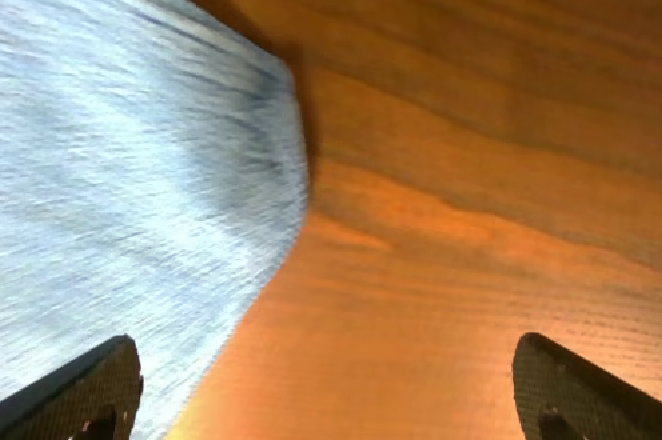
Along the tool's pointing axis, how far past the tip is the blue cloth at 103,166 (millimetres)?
49 millimetres
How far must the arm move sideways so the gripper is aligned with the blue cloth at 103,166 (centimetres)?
6.4 centimetres left
